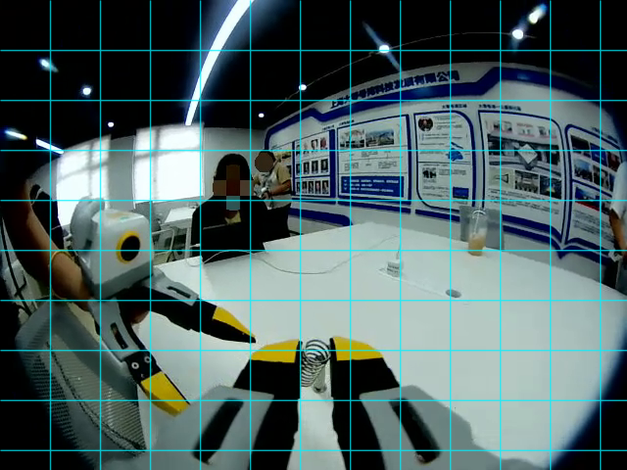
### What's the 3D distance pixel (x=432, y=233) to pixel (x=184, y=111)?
5.06 metres

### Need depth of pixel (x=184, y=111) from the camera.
3.08 metres

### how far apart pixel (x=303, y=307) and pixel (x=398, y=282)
0.24 metres

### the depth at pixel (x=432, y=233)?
2.03 metres

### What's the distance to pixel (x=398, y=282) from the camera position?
0.47 metres

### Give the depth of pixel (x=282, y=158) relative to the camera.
4.02 metres

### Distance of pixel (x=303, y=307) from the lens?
0.38 metres

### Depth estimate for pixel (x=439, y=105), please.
1.53 metres

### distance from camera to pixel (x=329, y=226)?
3.36 metres

